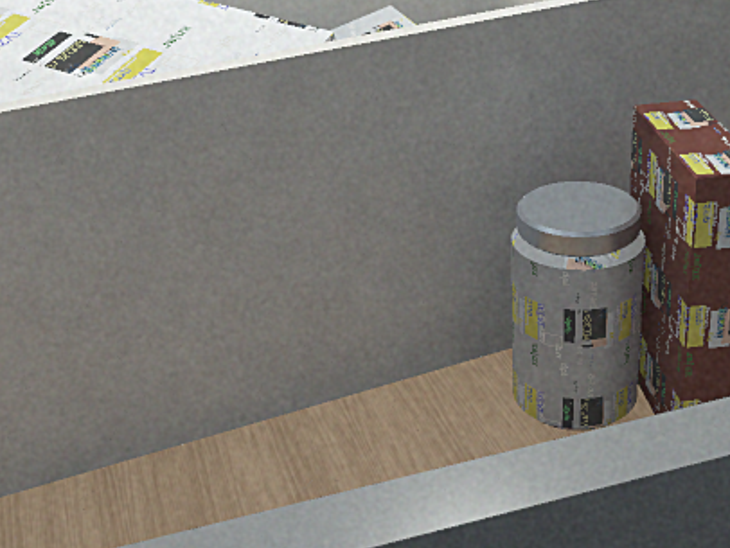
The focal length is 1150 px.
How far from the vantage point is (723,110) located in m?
0.723

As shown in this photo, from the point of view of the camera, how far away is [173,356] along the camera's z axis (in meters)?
0.647

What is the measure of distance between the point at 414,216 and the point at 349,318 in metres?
0.072

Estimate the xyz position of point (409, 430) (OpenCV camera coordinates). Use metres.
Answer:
(0.026, 0.091, 0.673)

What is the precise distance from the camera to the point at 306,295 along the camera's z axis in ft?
2.176

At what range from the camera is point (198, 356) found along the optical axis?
65.3 centimetres

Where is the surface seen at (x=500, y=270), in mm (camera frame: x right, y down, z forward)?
(84, -2, 710)

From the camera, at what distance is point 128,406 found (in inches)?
25.59

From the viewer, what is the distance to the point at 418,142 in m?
0.647

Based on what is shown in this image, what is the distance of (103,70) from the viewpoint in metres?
0.718

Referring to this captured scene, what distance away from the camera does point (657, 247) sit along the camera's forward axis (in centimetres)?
62.9

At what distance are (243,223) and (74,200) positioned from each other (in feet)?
0.305

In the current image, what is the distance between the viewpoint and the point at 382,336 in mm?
697

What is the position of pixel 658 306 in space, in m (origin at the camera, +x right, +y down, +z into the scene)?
(0.163, 0.018, 0.638)
